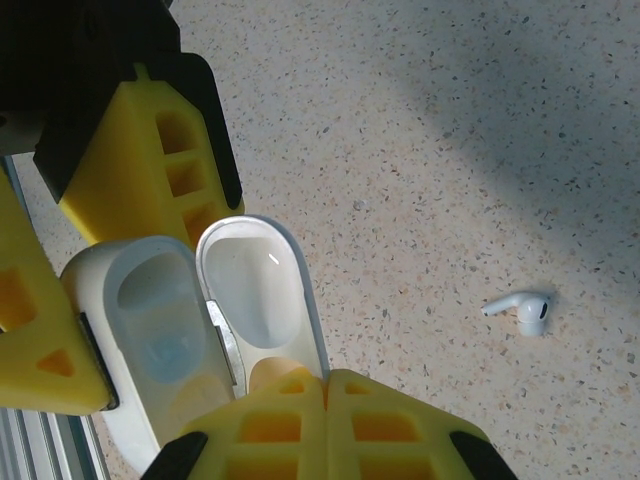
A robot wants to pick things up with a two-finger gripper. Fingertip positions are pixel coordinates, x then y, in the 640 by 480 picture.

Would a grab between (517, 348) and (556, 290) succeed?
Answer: Yes

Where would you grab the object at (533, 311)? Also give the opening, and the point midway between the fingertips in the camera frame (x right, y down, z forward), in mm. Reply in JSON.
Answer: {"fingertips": [[515, 272], [518, 356]], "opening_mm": 44, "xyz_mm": [105, 37, 208]}

